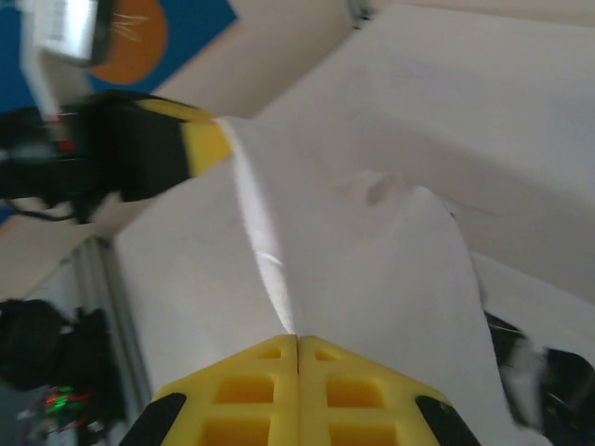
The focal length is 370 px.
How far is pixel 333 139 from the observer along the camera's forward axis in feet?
1.81

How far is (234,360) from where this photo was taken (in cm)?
7.6

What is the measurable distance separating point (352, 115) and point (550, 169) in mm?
282

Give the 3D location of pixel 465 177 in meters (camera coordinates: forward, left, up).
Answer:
(0.407, -0.190, 0.052)

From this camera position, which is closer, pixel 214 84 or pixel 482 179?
pixel 482 179

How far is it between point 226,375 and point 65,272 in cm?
75.4

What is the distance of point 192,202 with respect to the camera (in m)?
0.63

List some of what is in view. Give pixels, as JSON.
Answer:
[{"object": "fabric", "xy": [372, 269]}]

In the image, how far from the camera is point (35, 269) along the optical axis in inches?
27.56

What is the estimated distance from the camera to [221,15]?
0.65m

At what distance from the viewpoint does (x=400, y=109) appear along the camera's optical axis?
0.52 metres

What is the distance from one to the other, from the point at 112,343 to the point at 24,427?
0.498 ft

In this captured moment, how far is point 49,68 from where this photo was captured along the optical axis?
20.0cm

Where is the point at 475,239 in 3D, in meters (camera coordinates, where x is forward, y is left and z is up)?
(0.361, -0.179, -0.016)

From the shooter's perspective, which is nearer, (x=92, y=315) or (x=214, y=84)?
(x=92, y=315)

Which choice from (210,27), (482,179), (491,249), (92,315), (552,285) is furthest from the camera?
(210,27)

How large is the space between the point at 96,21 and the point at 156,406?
21.2 cm

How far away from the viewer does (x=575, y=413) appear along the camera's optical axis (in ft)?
0.82
